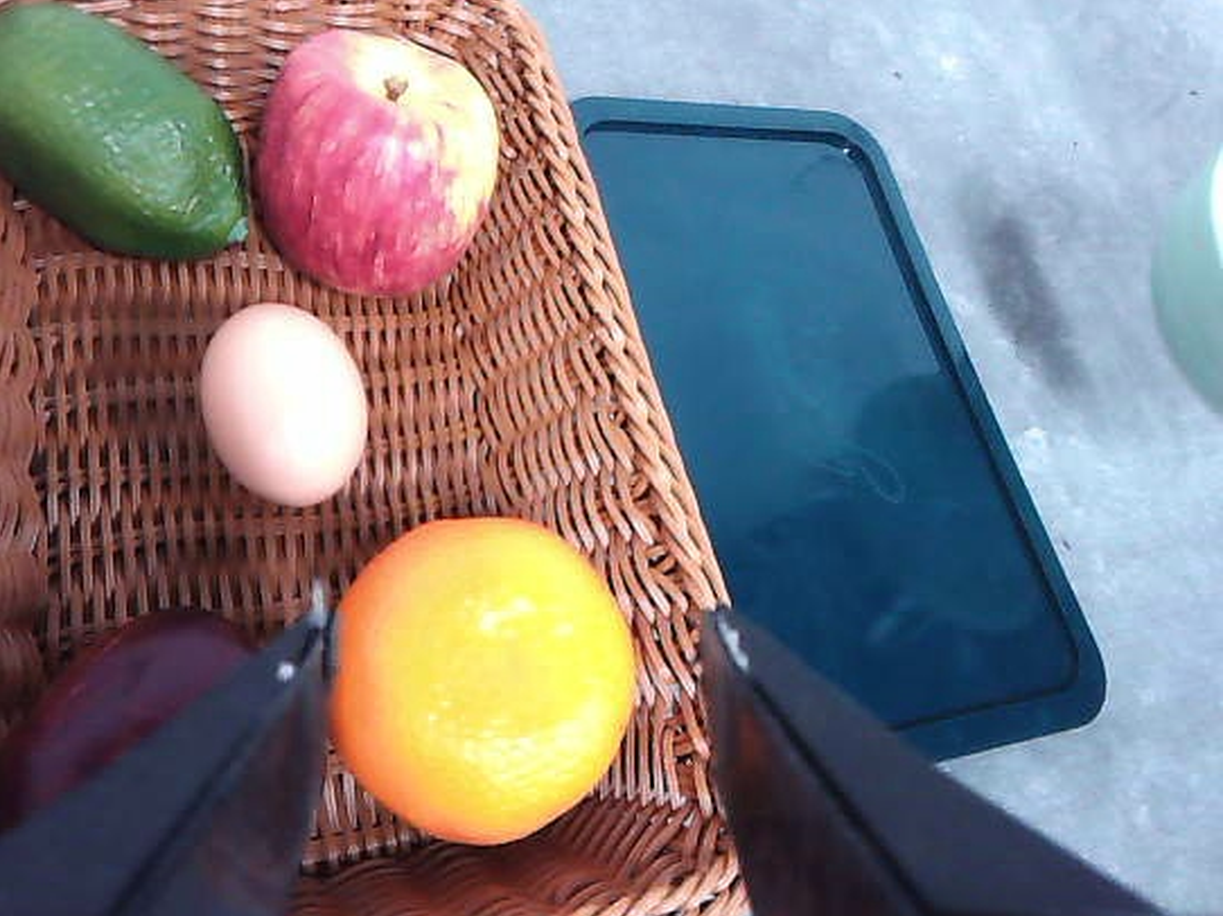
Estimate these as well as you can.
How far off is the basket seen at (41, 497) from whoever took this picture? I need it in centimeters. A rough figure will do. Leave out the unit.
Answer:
27
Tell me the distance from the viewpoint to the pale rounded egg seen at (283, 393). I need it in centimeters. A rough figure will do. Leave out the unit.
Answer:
27
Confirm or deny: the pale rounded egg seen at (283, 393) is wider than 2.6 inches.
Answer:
no
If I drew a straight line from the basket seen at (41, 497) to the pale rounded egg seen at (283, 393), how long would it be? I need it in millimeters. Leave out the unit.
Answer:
70
